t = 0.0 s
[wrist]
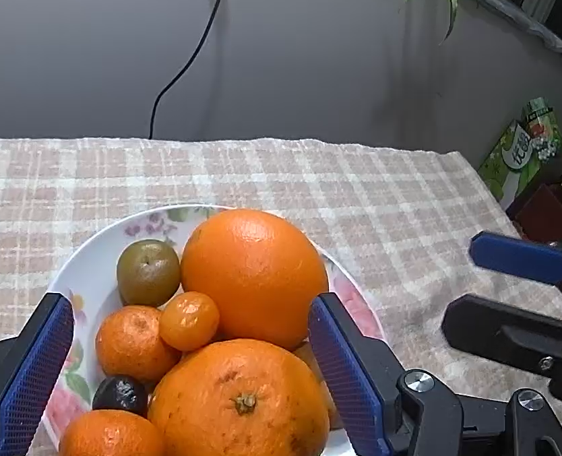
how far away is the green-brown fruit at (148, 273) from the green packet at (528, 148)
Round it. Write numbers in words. Eighty-two centimetres.
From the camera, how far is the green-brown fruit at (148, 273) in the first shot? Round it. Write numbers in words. Nineteen centimetres.
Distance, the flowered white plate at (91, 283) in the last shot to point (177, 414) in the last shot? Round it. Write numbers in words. Eight centimetres.
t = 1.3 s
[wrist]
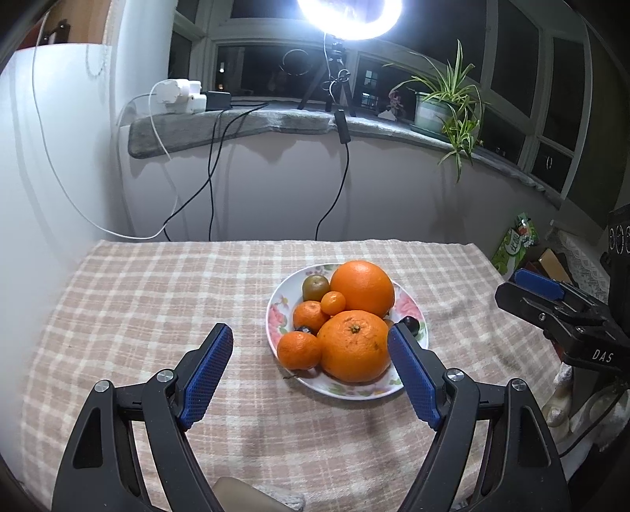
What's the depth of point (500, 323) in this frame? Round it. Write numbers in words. Twenty-nine centimetres.
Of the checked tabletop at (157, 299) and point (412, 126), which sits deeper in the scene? Point (412, 126).
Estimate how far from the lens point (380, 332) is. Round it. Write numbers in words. Twenty centimetres.
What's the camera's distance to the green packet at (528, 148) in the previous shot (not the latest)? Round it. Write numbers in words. Seventy-four centimetres.
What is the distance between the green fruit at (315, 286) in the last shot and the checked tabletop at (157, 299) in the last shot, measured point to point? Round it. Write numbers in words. Twenty-one centimetres.
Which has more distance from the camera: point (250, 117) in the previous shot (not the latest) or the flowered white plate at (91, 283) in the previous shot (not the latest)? Point (250, 117) in the previous shot (not the latest).
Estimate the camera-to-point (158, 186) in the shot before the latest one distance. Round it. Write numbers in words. Twenty-eight centimetres.
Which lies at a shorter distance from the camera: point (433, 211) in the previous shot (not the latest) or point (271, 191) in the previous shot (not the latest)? Point (271, 191) in the previous shot (not the latest).
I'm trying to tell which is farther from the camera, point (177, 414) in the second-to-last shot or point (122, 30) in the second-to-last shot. Point (122, 30) in the second-to-last shot.
